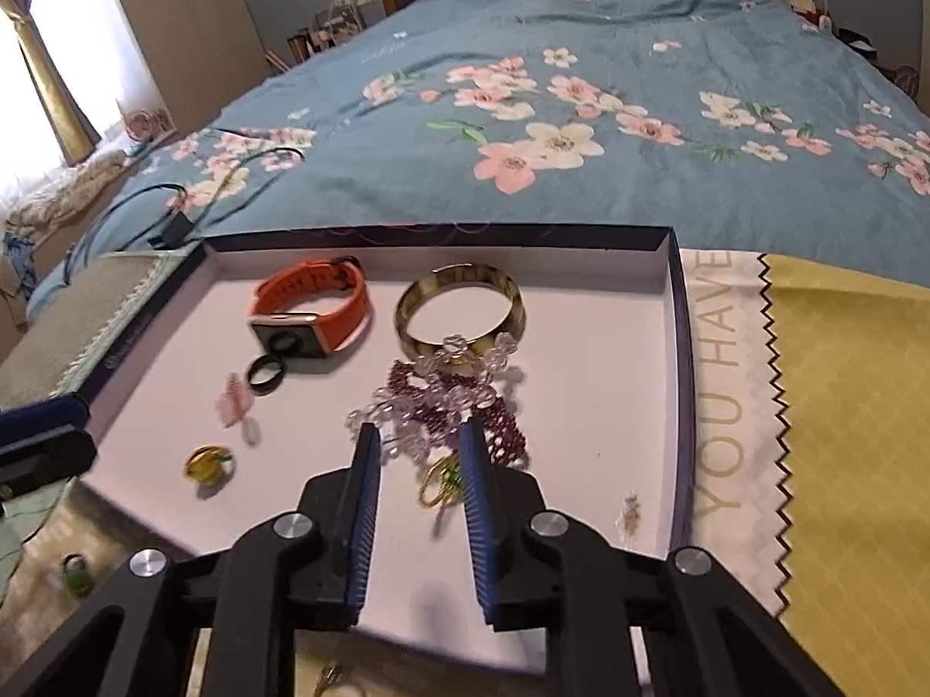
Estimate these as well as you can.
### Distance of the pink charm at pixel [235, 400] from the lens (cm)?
~22 cm

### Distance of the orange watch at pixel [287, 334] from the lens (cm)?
~23 cm

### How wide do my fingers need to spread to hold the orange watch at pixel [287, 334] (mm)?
~63 mm

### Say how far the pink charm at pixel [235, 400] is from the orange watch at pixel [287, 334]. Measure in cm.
~4 cm

